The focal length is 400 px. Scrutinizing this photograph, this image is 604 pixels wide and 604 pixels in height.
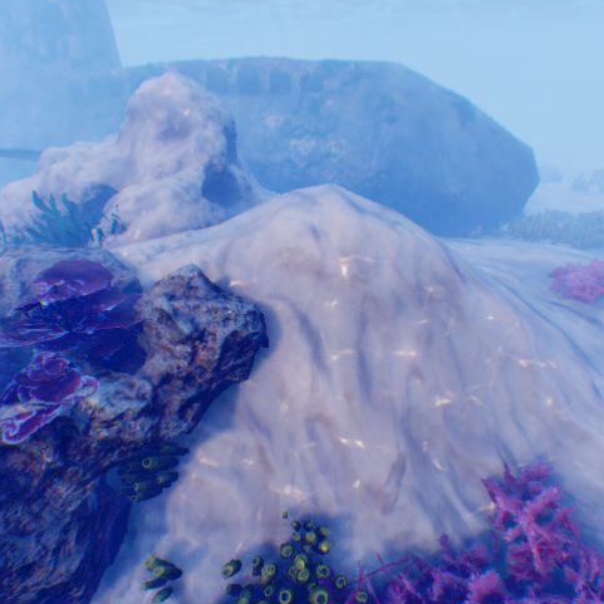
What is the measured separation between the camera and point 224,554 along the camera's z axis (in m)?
5.00

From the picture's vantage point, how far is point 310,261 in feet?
19.5

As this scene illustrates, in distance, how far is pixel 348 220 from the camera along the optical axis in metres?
6.22

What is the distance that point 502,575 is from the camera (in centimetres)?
519

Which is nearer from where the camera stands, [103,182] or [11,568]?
[11,568]

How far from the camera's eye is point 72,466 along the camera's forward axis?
14.4ft

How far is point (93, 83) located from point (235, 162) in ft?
39.4

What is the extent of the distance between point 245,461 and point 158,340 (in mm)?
2041

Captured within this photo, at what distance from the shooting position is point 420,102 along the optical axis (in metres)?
15.2

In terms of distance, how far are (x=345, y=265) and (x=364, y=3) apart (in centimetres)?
4434

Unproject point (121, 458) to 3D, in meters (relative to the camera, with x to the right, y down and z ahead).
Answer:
(-2.18, 1.90, 4.64)

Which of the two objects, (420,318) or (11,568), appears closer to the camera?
(11,568)

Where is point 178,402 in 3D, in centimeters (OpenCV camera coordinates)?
(-155, 127, 491)

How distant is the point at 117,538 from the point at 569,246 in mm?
17613

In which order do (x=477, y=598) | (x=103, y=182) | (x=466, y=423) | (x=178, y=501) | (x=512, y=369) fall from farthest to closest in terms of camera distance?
(x=103, y=182) > (x=512, y=369) > (x=466, y=423) > (x=178, y=501) > (x=477, y=598)

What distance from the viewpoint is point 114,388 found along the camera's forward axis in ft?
15.2

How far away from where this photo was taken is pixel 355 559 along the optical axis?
490 cm

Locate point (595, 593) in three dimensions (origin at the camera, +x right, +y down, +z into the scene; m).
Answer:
(3.51, 3.50, 4.68)

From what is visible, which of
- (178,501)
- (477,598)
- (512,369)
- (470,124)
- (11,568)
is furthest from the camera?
(470,124)

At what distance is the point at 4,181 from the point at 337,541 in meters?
25.3

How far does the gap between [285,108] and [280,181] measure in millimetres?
2843

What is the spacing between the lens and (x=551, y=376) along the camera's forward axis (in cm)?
696

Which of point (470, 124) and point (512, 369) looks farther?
point (470, 124)
